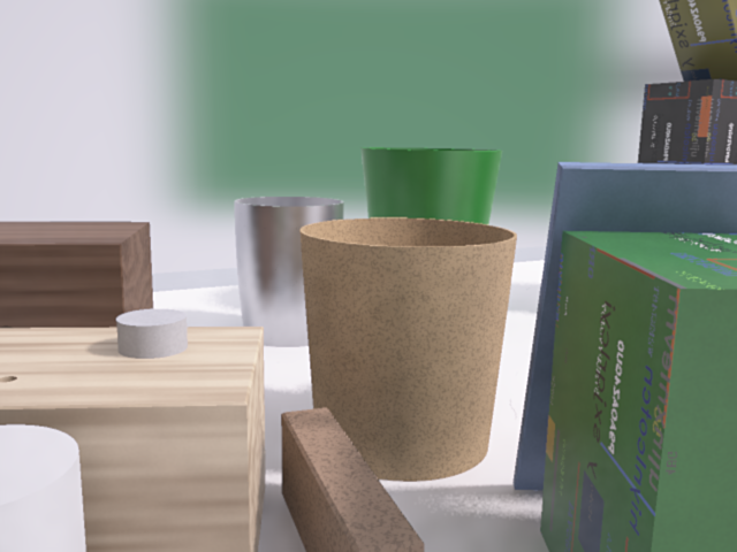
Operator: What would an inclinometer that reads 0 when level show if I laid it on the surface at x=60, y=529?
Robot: About 90 deg.
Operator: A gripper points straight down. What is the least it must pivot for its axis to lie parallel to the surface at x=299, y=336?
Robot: About 7 deg.
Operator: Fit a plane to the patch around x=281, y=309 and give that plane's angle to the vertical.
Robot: About 5 deg.
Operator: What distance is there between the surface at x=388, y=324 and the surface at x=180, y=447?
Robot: About 0.077 m.
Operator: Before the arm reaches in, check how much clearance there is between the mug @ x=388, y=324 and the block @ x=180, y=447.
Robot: About 0.021 m.
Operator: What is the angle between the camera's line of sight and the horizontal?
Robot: About 11 deg.
